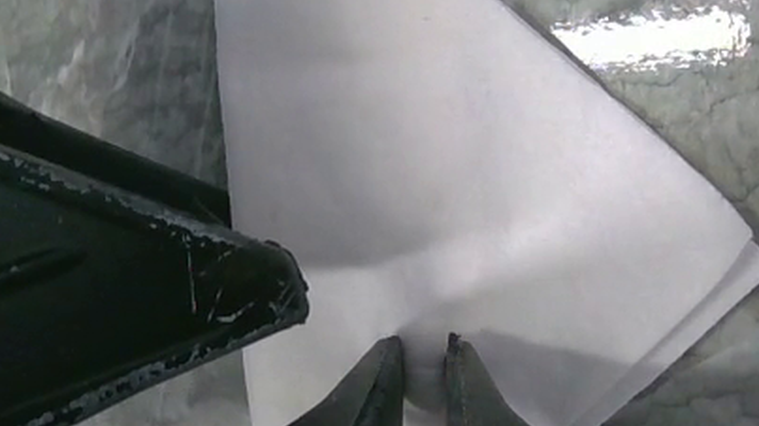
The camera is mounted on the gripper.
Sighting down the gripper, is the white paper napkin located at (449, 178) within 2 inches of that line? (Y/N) Y
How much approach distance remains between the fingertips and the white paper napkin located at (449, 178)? 2.4 centimeters
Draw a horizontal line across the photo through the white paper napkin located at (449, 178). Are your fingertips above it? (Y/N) N
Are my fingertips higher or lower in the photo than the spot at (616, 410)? higher
